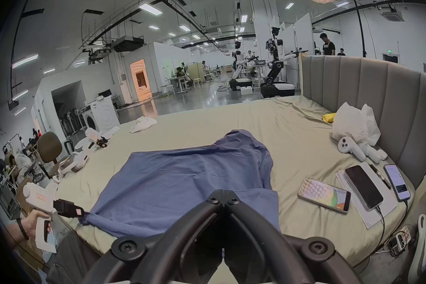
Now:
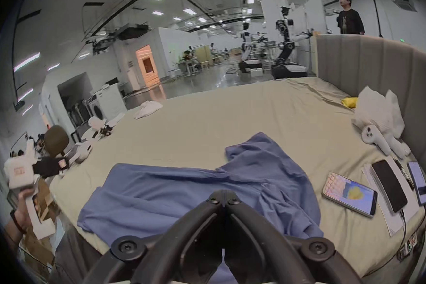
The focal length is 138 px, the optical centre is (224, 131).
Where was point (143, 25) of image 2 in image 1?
[139, 39]
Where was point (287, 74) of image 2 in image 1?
[275, 92]
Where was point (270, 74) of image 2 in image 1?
[259, 92]
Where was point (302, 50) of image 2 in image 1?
[290, 69]
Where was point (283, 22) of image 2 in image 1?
[273, 42]
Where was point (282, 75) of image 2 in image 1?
[270, 93]
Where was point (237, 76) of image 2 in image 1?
[228, 93]
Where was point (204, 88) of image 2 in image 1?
[195, 105]
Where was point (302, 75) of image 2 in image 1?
[288, 93]
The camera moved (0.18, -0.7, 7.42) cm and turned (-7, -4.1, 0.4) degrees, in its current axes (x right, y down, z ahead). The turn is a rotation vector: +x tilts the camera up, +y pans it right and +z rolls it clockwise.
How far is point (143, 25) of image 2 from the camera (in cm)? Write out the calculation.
In image 1: (139, 39)
Lens distortion: too large to triangulate
Depth by eye ≈ 486.7 cm
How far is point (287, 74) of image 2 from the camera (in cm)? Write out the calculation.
In image 1: (275, 92)
Lens distortion: too large to triangulate
Depth by eye ≈ 222.9 cm
